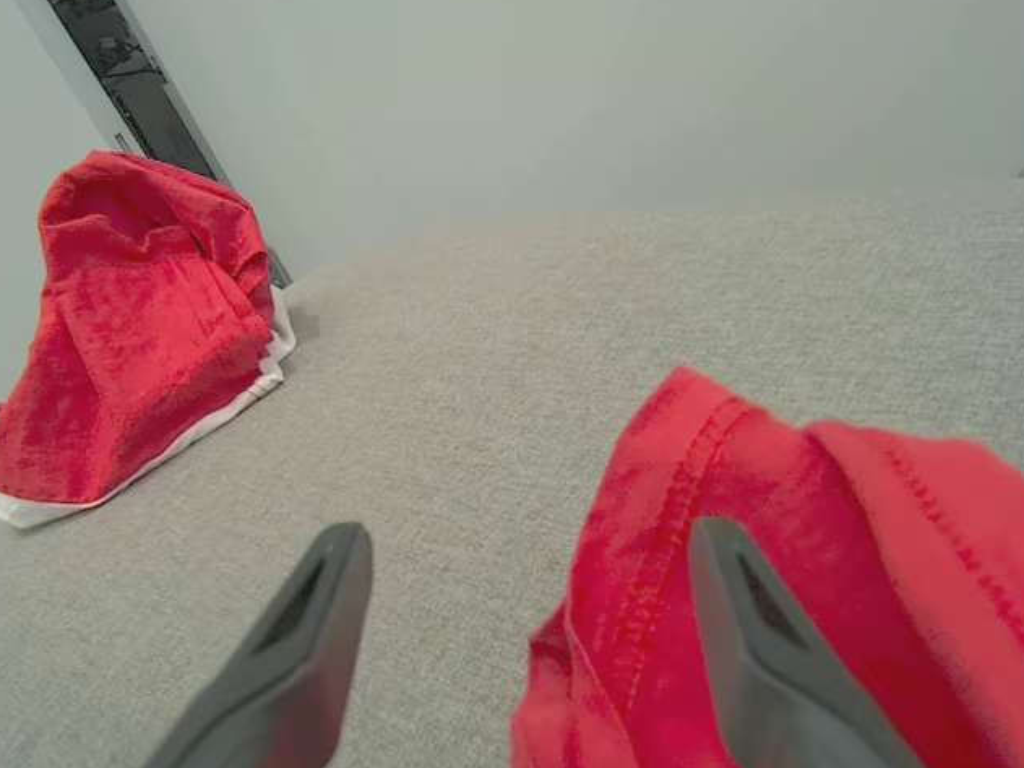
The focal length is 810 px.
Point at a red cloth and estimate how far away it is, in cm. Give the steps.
Location: (151, 340)
Edge pixels: (99, 498), (182, 171)
Size in the image = sqrt((182 - 99)**2 + (498 - 171)**2) = 337 px
Actual size ~ 17.8 cm
Distance from the camera = focal length * actual size / size in the image = 810 * 17.8 / 337 = 42.8 cm
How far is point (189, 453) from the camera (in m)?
0.409
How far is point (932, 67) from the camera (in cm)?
58.2
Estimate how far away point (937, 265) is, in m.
0.292
